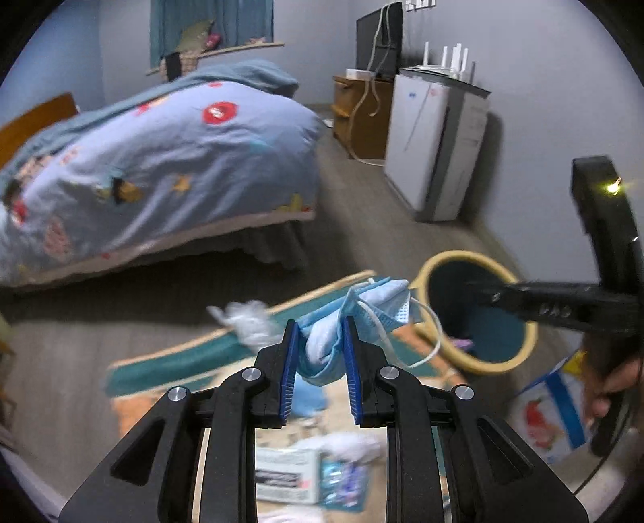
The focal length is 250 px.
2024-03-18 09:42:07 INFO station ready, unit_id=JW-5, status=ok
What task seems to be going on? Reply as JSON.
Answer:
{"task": "picking up a used-looking face mask, perhaps to tidy the room"}
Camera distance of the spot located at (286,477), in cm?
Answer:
20.2 centimetres
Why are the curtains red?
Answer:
The curtains are actually blue, not red.
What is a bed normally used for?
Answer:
A bed is normally used for sleeping or resting.
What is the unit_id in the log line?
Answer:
It is JW-5.
